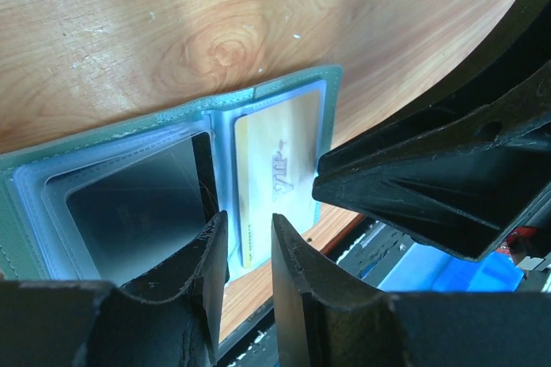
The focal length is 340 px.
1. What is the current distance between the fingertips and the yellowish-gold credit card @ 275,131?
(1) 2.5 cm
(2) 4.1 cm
2
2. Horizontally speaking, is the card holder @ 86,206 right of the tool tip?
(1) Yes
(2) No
2
